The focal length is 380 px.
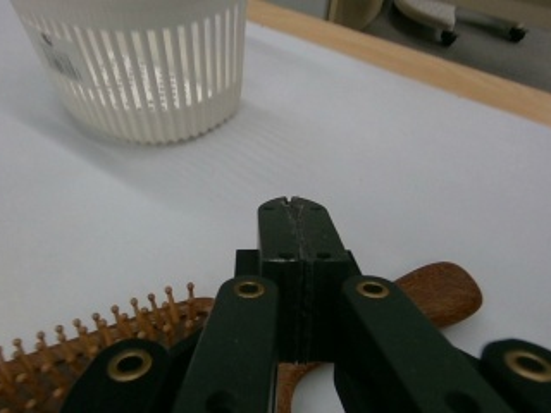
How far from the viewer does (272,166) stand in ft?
0.829

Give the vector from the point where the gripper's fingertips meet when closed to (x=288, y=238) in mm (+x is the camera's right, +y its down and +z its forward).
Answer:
(-1, 1, -28)

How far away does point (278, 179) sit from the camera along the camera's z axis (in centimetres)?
24.5

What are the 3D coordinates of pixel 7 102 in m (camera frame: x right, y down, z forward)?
(-0.208, -0.081, 0.278)

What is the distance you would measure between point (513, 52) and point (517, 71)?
0.166m

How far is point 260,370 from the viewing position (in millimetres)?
51

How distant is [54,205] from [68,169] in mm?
31

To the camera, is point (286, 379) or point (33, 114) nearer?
point (286, 379)

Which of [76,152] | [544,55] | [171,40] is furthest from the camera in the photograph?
[544,55]

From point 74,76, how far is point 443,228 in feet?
0.779

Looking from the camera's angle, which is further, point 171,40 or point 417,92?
point 417,92

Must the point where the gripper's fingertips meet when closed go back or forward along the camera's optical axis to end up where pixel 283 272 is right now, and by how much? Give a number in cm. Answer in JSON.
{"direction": "back", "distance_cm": 3.6}

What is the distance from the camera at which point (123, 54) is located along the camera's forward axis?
203 millimetres

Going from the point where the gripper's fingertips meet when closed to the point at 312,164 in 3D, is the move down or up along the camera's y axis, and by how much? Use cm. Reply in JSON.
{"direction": "up", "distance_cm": 3.5}

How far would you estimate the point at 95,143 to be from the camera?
0.835 ft

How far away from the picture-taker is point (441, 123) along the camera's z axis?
0.970ft

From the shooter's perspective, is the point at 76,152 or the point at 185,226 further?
the point at 76,152

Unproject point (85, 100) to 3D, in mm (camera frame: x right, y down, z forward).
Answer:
(-122, -68, 233)

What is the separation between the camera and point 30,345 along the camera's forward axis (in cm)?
16.5

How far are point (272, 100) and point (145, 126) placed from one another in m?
0.108

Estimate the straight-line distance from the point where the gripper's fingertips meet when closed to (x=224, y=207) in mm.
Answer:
119

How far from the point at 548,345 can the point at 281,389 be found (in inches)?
5.13

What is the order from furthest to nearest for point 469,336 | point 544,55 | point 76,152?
point 544,55 → point 76,152 → point 469,336

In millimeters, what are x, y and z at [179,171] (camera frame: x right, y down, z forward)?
(-63, -23, 243)

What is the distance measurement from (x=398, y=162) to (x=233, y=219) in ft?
0.406

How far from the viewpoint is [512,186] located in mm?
253

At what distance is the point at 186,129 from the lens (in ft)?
0.831
